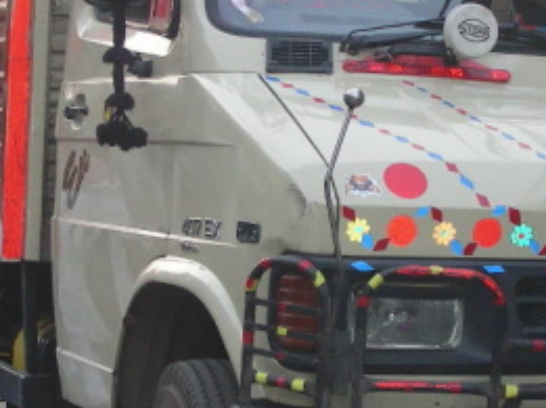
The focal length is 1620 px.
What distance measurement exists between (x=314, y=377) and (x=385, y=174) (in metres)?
0.51

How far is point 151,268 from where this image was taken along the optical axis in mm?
4586

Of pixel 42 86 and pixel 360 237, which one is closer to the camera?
pixel 360 237

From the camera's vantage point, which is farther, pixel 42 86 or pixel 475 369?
pixel 42 86

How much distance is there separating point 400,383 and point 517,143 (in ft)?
2.43

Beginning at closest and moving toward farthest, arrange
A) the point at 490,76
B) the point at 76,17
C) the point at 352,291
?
the point at 352,291 → the point at 490,76 → the point at 76,17

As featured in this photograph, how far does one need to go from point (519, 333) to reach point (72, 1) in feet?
7.94

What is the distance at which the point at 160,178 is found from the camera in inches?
184

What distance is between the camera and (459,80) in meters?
4.47

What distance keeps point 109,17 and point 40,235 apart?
93 cm

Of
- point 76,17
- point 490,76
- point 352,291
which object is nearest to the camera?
point 352,291

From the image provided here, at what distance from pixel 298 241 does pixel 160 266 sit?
821 mm

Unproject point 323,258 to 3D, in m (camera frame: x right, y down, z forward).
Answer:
(0.12, 0.13, 3.75)

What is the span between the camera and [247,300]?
12.6 feet

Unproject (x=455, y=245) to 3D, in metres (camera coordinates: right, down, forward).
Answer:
(0.43, 0.10, 3.80)

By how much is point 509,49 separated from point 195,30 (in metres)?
0.90

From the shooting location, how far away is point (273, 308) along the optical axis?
12.5 feet

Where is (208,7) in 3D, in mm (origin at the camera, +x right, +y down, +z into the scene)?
(-182, -551, 4525)

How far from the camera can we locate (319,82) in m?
4.35

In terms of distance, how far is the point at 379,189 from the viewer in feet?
12.5

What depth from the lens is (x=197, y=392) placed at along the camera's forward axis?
4.24 m

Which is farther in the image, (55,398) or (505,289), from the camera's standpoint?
(55,398)

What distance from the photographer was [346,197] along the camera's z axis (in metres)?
3.77
